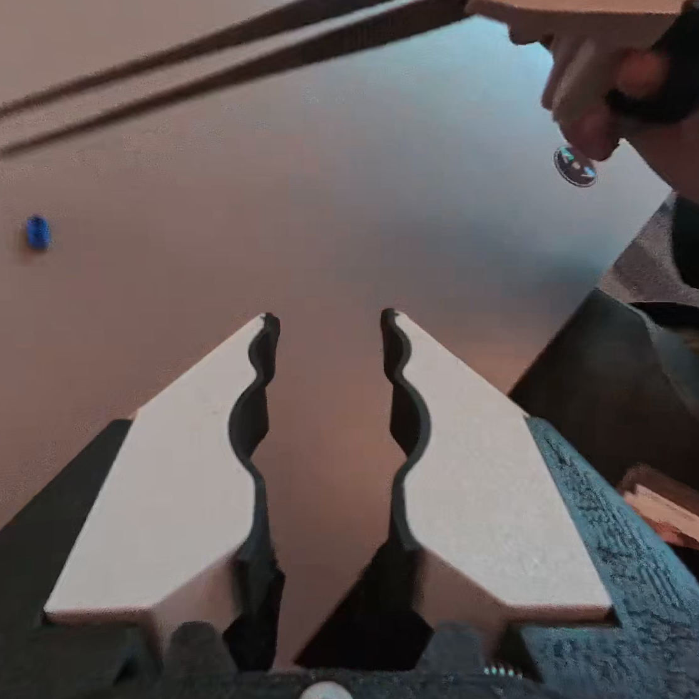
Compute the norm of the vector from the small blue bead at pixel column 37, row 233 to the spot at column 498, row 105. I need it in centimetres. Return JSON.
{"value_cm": 30.2}
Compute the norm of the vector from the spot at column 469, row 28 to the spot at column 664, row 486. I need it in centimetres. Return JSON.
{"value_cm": 33.8}
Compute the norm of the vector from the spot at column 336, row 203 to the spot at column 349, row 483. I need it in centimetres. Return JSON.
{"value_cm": 15.5}
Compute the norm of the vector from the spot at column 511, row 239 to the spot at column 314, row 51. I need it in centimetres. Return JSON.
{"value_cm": 18.5}
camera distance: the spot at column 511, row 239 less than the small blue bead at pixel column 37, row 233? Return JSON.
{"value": false}
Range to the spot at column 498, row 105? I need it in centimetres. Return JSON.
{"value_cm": 36.0}
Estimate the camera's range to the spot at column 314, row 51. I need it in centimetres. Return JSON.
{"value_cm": 17.5}
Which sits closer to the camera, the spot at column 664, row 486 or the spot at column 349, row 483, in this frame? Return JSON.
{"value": "spot at column 349, row 483"}
